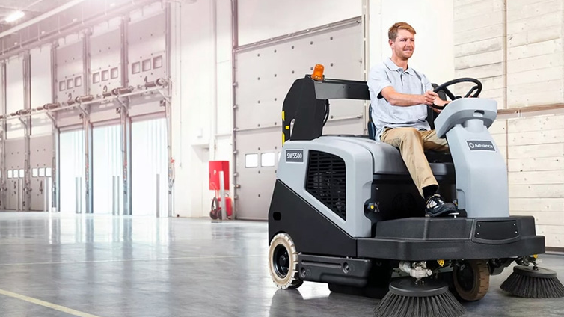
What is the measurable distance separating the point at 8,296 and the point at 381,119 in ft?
9.40

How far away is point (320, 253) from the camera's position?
5038 millimetres

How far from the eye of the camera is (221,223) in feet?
55.2

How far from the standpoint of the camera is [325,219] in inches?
195

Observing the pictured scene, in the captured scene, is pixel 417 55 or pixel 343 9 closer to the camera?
pixel 417 55

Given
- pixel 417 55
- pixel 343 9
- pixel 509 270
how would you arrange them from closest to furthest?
pixel 509 270, pixel 417 55, pixel 343 9

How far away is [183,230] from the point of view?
14.0 metres

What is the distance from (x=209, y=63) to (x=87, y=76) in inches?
313

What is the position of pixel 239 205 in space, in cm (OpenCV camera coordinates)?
(-110, 123, 1914)

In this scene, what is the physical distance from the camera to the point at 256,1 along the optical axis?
60.8ft

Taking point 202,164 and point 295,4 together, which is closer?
point 295,4

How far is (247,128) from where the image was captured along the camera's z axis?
18976 mm

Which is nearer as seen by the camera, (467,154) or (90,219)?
(467,154)

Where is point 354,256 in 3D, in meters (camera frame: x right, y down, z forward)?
(0.46, 0.63, 4.74)

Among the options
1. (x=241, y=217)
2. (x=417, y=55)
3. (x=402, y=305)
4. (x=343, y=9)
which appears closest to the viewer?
(x=402, y=305)

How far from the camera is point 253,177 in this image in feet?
61.5

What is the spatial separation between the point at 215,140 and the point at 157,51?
4.10m

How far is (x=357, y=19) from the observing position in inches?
606

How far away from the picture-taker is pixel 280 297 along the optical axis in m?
5.12

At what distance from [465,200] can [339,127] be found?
38.1 feet

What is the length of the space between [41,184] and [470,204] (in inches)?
1085

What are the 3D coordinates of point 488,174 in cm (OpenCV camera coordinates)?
(124, 10, 443)

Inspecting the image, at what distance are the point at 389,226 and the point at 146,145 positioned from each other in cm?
1942
